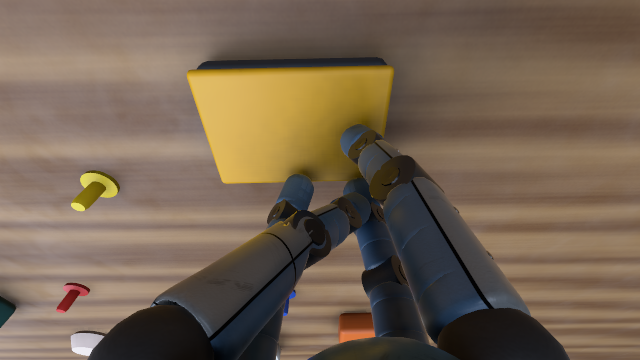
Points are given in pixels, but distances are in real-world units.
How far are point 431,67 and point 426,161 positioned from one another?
6.6 centimetres

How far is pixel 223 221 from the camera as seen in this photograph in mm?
221

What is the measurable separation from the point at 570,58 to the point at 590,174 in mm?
106

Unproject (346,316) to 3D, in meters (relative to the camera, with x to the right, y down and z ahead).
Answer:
(0.034, 0.175, 0.329)

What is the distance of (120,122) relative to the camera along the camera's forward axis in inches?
6.34

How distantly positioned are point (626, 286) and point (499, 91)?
348 millimetres

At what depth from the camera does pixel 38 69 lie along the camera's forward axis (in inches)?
5.53

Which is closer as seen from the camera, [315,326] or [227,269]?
[227,269]

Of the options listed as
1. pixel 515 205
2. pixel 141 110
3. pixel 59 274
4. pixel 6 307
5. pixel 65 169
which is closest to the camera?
pixel 141 110

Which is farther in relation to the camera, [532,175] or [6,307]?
[6,307]

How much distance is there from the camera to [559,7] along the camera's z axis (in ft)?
0.414

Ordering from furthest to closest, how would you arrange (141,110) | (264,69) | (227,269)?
(141,110), (264,69), (227,269)

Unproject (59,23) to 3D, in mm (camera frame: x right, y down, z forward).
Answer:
(-129, -78, 127)

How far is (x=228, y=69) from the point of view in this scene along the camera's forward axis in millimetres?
122

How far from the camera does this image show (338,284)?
29.1cm

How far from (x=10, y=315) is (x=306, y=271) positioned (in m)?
0.352

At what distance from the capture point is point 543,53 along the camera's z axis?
140mm

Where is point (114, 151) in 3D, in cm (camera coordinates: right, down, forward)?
(-14.0, -1.9, 17.5)

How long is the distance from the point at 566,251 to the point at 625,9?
0.225 meters

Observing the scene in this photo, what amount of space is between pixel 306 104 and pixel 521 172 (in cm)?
17.2

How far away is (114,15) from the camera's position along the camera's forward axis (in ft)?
0.411

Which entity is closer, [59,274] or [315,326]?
[59,274]

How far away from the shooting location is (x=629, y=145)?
17.8 centimetres
